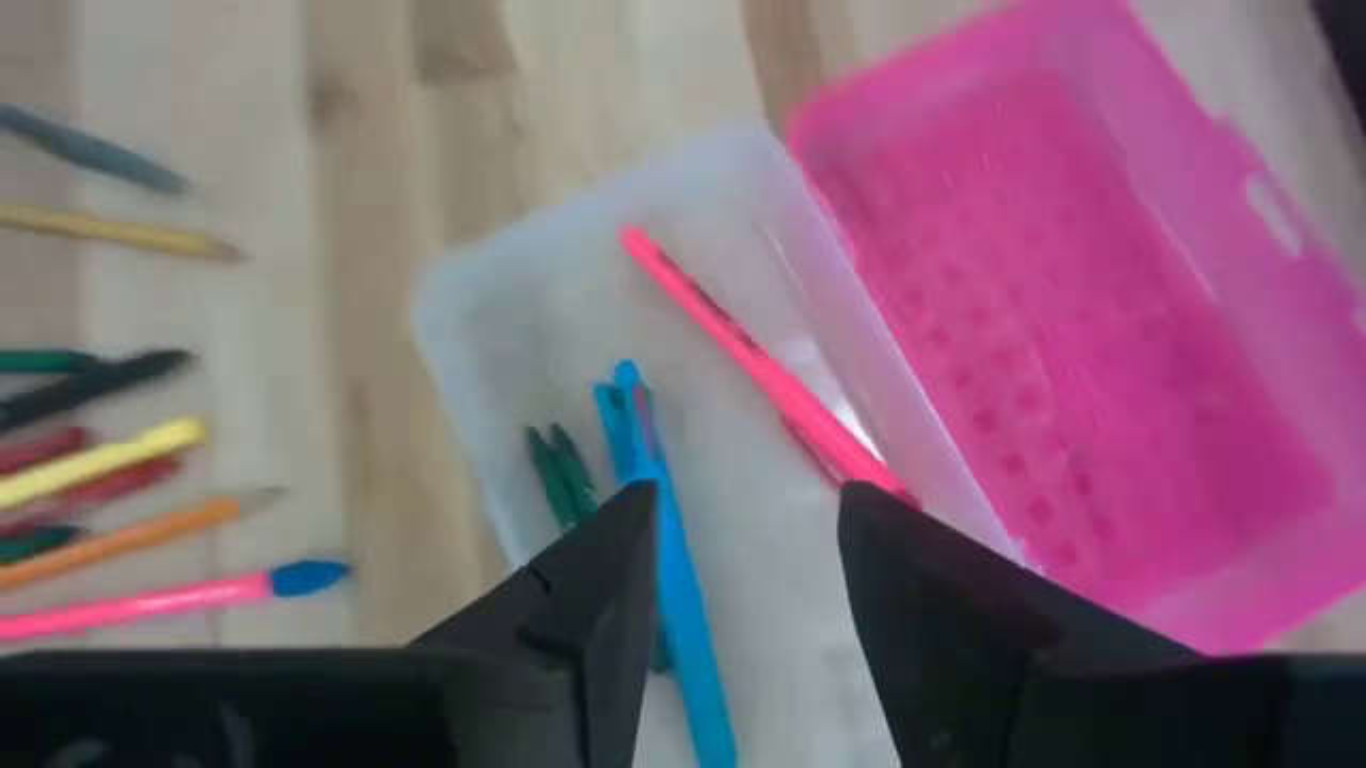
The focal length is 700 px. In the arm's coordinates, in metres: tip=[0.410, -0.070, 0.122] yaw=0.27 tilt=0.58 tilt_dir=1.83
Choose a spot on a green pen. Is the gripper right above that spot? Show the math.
Green pen: at (22, 361)
Going straight down, the gripper lands at: (716, 526)
Offset right in the picture ≈ -0.245 m
Offset up in the picture ≈ 0.057 m
Picture right, in the arm's axes = (cos(yaw), sin(yaw)) = (cos(0.27), sin(0.27)) = (0.964, 0.267)
Picture up, in the arm's axes = (-sin(yaw), cos(yaw)) = (-0.267, 0.964)
Move = offset right × picture right + offset up × picture up = -0.245 × (0.964, 0.267) + 0.057 × (-0.267, 0.964) = (-0.251, -0.010) m
New position = tip + move = (0.410, -0.070) + (-0.251, -0.010) = (0.159, -0.080) m
Distance to move = √((-0.251)² + (-0.010)²) = 0.251 m
Lined up (within 0.02 m)? 0.251 ≥ 0.02, so no
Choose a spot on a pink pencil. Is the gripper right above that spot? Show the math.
Pink pencil: at (790, 385)
Going straight down, the gripper lands at: (716, 526)
Offset right in the picture ≈ 0.025 m
Offset up in the picture ≈ 0.046 m
Picture right, in the arm's axes = (cos(yaw), sin(yaw)) = (cos(0.27), sin(0.27)) = (0.964, 0.267)
Picture up, in the arm's axes = (-sin(yaw), cos(yaw)) = (-0.267, 0.964)
Move = offset right × picture right + offset up × picture up = 0.025 × (0.964, 0.267) + 0.046 × (-0.267, 0.964) = (0.012, 0.051) m
New position = tip + move = (0.410, -0.070) + (0.012, 0.051) = (0.422, -0.019) m
Distance to move = √(0.012² + 0.051²) = 0.052 m
Lined up (within 0.02 m)? 0.052 ≥ 0.02, so no
